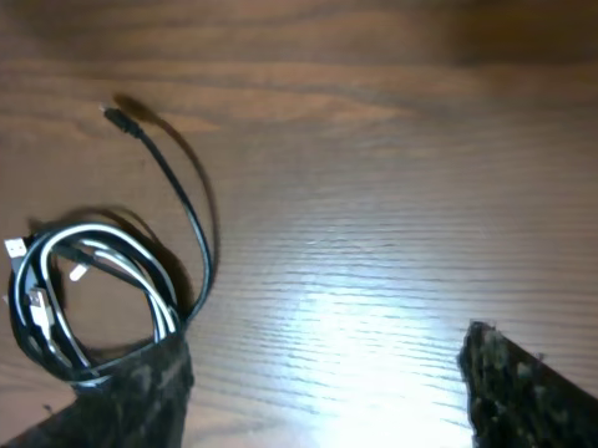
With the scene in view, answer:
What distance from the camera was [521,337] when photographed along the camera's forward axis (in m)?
0.20

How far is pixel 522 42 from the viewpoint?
0.17 meters

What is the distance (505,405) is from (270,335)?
18.3 centimetres

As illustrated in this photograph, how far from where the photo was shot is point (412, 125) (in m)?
0.20

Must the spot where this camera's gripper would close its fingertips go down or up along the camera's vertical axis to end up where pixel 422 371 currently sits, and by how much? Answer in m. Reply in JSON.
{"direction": "down", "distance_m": 0.046}

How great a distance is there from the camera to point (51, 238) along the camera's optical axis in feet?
0.88

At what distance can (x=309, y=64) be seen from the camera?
0.21 meters

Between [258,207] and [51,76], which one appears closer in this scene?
[258,207]

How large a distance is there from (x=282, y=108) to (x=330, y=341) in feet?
0.43

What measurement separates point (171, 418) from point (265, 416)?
187mm

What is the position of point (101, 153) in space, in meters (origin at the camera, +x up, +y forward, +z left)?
(0.044, 0.259, 0.124)

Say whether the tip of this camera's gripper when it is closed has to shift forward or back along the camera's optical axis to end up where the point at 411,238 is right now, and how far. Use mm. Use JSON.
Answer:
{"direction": "forward", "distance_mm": 112}

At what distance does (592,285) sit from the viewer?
0.18 m

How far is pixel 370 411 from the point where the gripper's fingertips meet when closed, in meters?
0.16

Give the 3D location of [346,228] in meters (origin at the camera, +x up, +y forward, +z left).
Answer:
(-0.002, 0.216, -0.026)

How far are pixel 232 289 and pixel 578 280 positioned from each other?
0.18 metres

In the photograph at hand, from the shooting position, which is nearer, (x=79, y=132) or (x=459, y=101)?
(x=459, y=101)

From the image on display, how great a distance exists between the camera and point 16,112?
275mm

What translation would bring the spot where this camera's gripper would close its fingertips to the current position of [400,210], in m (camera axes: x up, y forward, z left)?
(0.041, 0.111, -0.048)

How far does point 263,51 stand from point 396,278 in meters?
0.14

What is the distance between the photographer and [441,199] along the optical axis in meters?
0.20

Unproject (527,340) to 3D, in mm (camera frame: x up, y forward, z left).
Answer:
(-58, 196, -115)

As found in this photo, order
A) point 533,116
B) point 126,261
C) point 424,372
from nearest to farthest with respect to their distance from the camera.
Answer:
1. point 533,116
2. point 424,372
3. point 126,261

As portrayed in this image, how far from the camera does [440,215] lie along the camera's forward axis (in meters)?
0.20

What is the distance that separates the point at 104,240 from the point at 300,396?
0.16 meters

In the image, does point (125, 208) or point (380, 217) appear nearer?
point (380, 217)

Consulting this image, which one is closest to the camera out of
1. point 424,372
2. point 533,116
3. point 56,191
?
point 533,116
